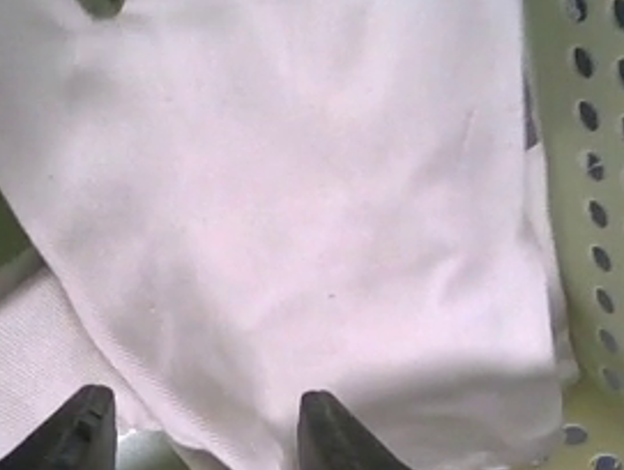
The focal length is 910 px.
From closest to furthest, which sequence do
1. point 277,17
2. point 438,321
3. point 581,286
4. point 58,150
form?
1. point 58,150
2. point 277,17
3. point 438,321
4. point 581,286

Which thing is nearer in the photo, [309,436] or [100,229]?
[309,436]

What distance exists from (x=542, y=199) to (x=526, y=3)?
57 millimetres

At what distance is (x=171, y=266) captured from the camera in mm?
207

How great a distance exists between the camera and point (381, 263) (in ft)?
0.78

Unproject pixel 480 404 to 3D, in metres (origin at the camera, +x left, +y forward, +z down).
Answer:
(-0.049, 0.268, 0.050)

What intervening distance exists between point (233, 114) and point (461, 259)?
0.251 ft

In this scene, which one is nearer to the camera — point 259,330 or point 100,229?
point 100,229

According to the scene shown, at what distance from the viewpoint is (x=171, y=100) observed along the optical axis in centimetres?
19.7

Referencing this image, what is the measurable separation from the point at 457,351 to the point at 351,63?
0.09 meters

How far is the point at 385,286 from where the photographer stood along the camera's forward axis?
242mm

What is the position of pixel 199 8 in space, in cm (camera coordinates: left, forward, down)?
(2.4, 19.1, -4.7)

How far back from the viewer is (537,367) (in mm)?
267

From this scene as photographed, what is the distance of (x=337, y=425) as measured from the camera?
123 millimetres

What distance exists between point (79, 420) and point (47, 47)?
0.274 feet

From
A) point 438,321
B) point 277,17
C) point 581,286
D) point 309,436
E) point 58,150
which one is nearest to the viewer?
point 309,436

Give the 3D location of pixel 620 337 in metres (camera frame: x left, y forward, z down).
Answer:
(-0.090, 0.274, 0.030)

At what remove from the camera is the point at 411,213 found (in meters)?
0.24

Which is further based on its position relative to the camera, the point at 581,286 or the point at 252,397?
the point at 581,286

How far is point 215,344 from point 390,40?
83 millimetres

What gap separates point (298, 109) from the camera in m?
0.21

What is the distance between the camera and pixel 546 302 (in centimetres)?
25.6
